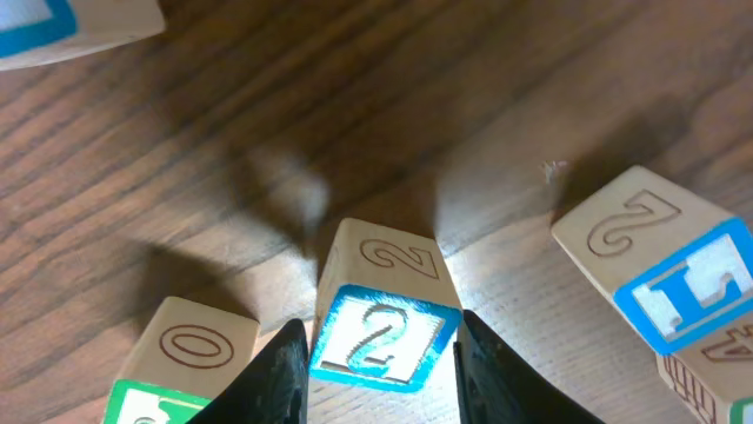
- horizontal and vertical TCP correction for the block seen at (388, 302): Right: 0.4 cm; up: 1.7 cm
